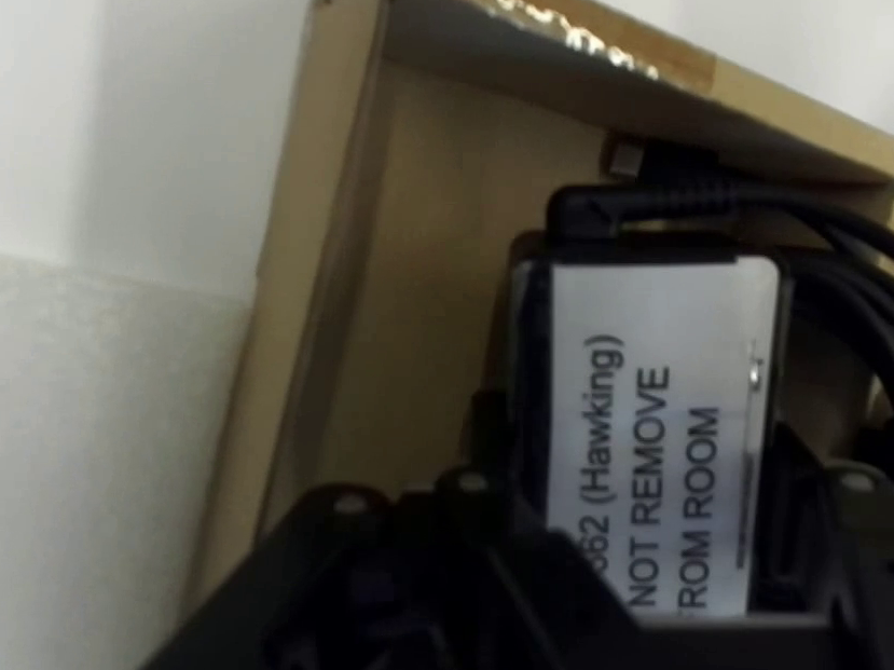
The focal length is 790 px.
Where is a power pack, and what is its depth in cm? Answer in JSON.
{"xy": [652, 415], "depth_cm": 14.5}
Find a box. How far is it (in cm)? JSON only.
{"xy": [297, 253], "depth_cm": 13.9}
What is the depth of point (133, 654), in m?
0.164
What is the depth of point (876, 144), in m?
0.165
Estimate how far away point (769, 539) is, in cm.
14.4
